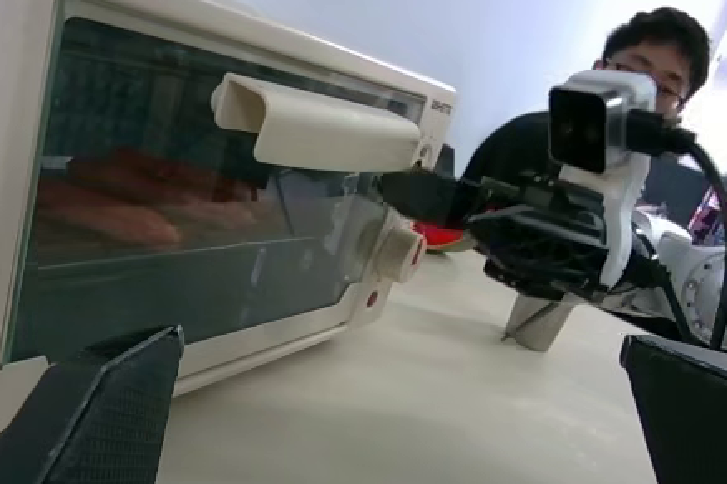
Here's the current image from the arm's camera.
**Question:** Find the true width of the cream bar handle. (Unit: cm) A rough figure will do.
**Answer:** 3 centimetres

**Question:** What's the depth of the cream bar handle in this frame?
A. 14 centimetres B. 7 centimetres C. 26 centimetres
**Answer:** C.

